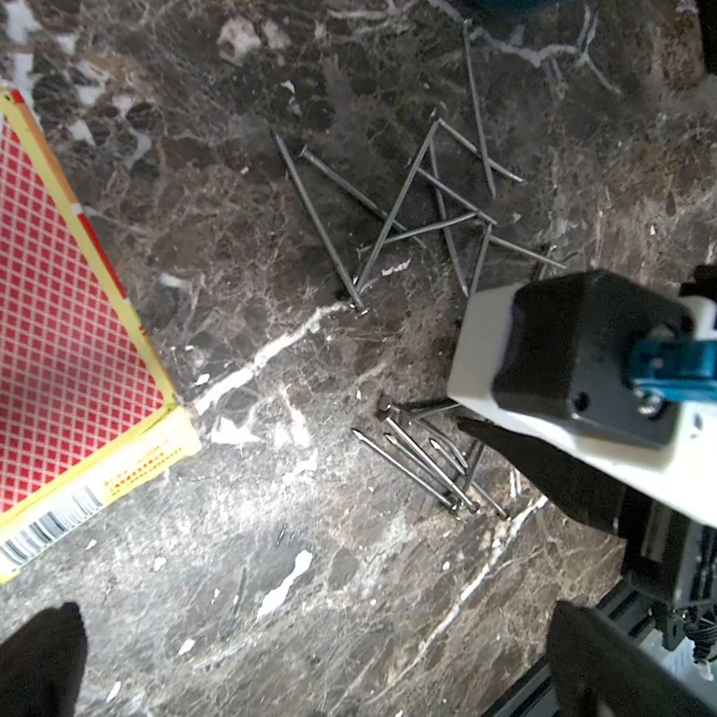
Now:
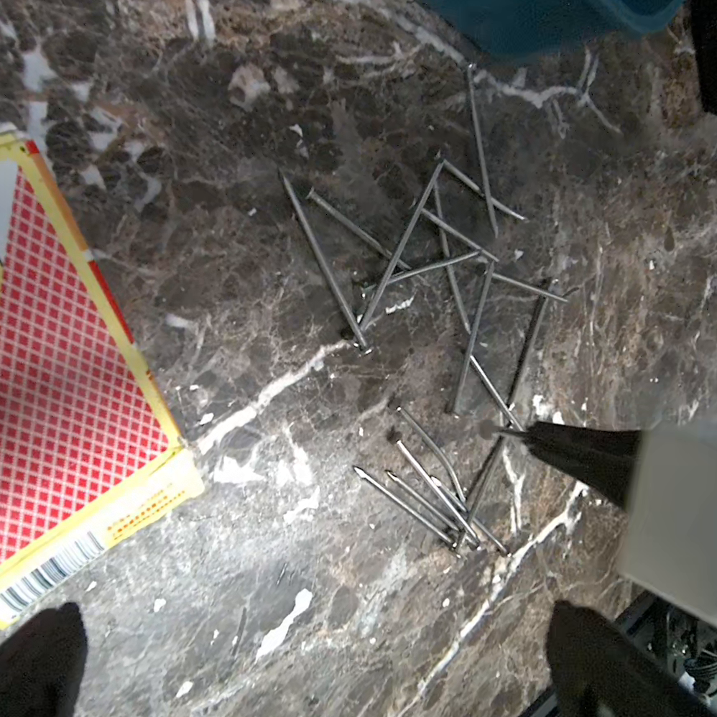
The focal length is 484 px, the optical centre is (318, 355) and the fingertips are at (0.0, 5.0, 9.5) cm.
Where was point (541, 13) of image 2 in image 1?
out of view
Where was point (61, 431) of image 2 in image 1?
[55, 386]
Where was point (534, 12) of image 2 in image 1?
out of view
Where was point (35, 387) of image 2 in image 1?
[28, 341]
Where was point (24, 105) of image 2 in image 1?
[9, 58]
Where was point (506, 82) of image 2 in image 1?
[503, 39]
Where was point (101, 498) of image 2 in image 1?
[97, 453]
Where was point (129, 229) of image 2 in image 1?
[120, 187]
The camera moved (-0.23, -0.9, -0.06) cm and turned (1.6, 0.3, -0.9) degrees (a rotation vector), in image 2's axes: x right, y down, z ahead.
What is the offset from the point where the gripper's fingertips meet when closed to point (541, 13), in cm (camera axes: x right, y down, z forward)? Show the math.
Same point in image 1: out of view, so can't triangulate
Estimated depth ≈ 19.0 cm
Right of the camera ≈ 8.8 cm
Down from the camera ≈ -12.6 cm
From the fingertips = (right, down, depth) − fingertips = (8.8, -12.6, 19.0) − (0.0, 5.0, 9.5) = (8.8, -17.6, 9.5) cm
Would closing now pinch that exact spot? no
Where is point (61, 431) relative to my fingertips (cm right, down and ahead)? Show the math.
Same point in image 1: (55, 386)
Lens distortion: small
Without the rotation = (55, 386) rotated by (-1.6, -0.3, 0.9) degrees = (51, 396)
Parallax in y = 396 − 431 = -35 px
Pixels from centre = 396 − 355 = 41 px
Depth = (focal length × move down − pixels from centre × move ahead) ÷ parallax = (484 × (-0.9) − 41 × (-0.06)) ÷ (-35) = (-435.6 − (-2.46)) ÷ (-35) = -433.14 ÷ (-35) = 12.4 cm
Right of the camera = (x − centre x) × depth ÷ focal length = (61 − 318) × 12.4 ÷ 484 = -6.6 cm
Down from the camera = (y − centre y) × depth ÷ focal length = (431 − 355) × 12.4 ÷ 484 = 1.9 cm
From the fingertips = (right, down, depth) − fingertips = (-6.6, 1.9, 12.4) − (0.0, 5.0, 9.5) = (-6.6, -3.1, 2.9) cm
Would closing now pinch that exact spot? no
